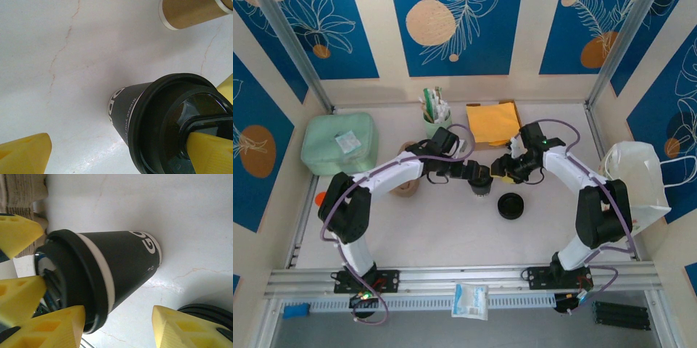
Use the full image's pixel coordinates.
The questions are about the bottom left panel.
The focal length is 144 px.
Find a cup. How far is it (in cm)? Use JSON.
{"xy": [120, 257], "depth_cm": 10.9}
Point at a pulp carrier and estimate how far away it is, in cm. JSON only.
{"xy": [21, 190], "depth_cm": 24.0}
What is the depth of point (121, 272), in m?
0.107
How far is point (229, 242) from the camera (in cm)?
13.1
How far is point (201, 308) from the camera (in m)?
0.143
